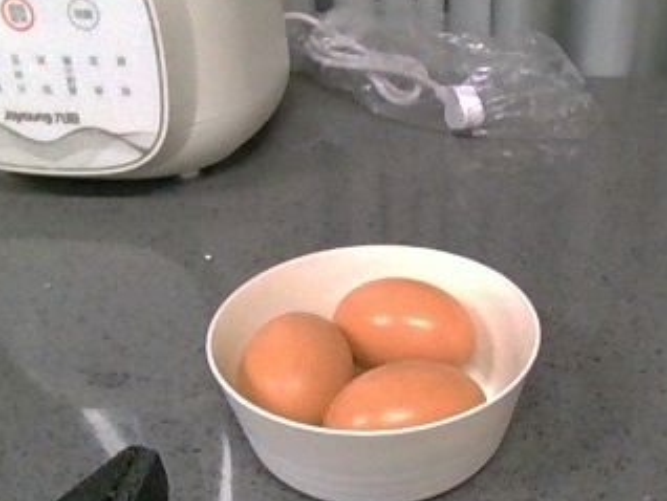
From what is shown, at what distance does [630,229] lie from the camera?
459mm

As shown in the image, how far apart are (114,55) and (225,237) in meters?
0.114

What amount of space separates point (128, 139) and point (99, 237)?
5.9cm

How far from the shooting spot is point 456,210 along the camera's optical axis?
0.489m

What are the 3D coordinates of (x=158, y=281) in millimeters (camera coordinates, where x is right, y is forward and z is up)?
(-88, 435, -16)

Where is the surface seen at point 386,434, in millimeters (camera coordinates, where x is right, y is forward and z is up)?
(17, 253, -56)

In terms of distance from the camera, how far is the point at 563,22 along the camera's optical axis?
719mm

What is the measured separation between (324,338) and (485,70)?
353mm

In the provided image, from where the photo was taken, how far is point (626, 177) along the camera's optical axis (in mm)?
520

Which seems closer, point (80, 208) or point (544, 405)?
point (544, 405)

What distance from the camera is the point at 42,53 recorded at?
0.475 m

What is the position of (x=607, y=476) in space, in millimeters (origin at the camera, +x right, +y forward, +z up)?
(99, 290, -82)

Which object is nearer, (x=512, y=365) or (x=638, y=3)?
(x=512, y=365)

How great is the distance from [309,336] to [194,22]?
0.796 feet

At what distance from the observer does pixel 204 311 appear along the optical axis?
408 mm

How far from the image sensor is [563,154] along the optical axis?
22.04 inches

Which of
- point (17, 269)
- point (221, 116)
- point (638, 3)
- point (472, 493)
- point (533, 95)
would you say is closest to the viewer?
point (472, 493)

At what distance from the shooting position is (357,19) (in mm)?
698

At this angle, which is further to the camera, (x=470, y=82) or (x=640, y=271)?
(x=470, y=82)

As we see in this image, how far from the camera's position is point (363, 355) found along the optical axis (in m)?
0.320

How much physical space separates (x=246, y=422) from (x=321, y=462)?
3.0 centimetres

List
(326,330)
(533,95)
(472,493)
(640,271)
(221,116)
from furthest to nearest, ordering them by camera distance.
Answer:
(533,95) → (221,116) → (640,271) → (326,330) → (472,493)

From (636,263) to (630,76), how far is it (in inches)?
13.28
